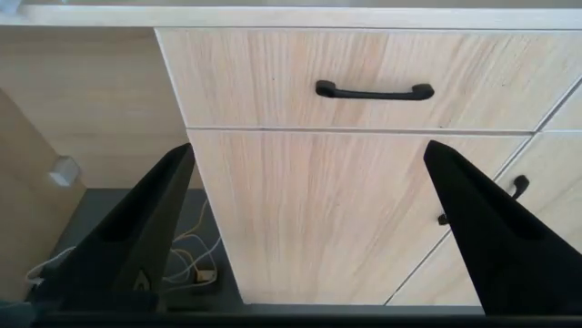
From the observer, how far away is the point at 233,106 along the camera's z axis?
1.167 feet

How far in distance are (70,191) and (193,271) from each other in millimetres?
640

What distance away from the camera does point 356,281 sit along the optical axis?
945 mm

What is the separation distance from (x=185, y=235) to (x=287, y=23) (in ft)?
3.405

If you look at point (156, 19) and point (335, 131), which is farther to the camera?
point (335, 131)

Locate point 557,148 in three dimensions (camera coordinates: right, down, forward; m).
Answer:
(0.435, -0.028, 0.470)

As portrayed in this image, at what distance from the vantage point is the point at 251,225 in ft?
2.015

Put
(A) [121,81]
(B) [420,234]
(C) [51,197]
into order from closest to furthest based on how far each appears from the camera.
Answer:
(B) [420,234] < (A) [121,81] < (C) [51,197]

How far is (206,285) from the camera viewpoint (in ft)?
3.503

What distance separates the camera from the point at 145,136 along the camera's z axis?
43.20 inches

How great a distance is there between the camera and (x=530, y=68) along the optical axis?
33.7 cm

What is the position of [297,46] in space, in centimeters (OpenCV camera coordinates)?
(0.9, -11.9, 29.8)

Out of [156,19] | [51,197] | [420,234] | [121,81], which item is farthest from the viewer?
[51,197]

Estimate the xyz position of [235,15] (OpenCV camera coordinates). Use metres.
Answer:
(-0.049, -0.138, 0.271)

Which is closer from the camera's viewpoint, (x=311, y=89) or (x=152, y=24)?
(x=152, y=24)

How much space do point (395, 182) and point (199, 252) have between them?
2.800ft

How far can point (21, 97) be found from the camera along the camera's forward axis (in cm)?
94.3

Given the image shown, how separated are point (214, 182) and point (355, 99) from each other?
263mm

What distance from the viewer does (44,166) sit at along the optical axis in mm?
1086

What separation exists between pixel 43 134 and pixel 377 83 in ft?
4.090

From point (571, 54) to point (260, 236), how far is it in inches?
22.69

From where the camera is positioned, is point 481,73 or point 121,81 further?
point 121,81

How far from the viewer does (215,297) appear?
1048mm
